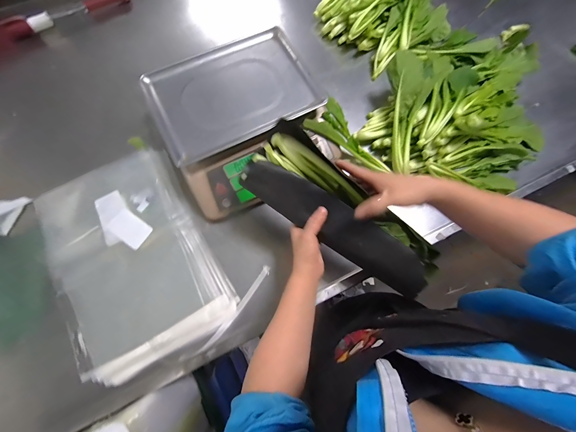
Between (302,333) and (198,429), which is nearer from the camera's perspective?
(302,333)

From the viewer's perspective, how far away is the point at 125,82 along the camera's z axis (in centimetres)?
64.8

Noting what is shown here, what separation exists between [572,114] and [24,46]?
156.0 centimetres

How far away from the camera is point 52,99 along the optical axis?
640mm

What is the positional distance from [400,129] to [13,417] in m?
1.00

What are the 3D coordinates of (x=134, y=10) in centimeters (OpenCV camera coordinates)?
(-44.6, -59.8, 72.7)

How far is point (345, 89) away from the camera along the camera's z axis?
2.209 ft

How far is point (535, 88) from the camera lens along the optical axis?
2.459 ft

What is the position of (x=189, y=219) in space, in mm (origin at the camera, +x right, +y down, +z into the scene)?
(-217, 7, 551)

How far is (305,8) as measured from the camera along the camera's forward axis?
36.33 inches

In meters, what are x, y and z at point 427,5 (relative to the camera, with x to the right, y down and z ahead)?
(0.389, -0.585, 0.695)

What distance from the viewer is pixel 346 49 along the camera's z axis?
0.71m

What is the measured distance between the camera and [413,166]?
23.46 inches

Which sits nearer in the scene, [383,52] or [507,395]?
[507,395]

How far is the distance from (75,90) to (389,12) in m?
0.86

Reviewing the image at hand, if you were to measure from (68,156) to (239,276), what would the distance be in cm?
51.3

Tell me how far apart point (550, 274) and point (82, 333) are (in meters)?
0.75

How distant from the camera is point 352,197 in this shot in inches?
15.61

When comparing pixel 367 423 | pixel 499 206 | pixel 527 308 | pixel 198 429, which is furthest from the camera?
pixel 198 429

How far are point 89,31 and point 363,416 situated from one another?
41.00 inches

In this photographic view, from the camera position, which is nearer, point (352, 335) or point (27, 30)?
point (352, 335)

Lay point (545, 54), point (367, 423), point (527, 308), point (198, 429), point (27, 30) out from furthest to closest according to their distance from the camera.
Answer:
point (545, 54) > point (27, 30) > point (198, 429) > point (527, 308) > point (367, 423)

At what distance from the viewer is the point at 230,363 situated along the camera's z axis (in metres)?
0.72
